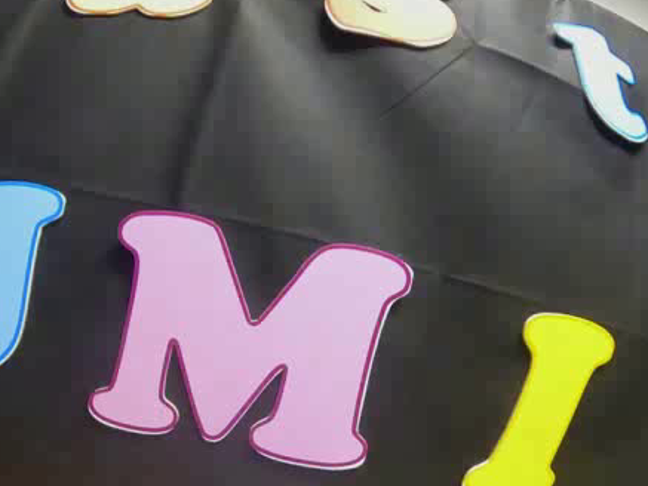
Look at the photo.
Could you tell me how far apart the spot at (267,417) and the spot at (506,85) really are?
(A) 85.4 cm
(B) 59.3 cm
(B)
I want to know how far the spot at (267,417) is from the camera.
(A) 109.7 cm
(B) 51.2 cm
(B)
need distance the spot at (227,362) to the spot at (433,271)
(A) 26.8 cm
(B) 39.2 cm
(A)
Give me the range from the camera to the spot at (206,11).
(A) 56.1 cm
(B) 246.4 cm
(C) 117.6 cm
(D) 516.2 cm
(A)
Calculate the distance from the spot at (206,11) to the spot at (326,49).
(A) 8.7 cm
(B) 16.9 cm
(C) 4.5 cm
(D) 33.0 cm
(B)
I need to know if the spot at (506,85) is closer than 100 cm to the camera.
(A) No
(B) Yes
(B)
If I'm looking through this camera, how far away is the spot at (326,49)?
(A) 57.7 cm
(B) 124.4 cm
(A)
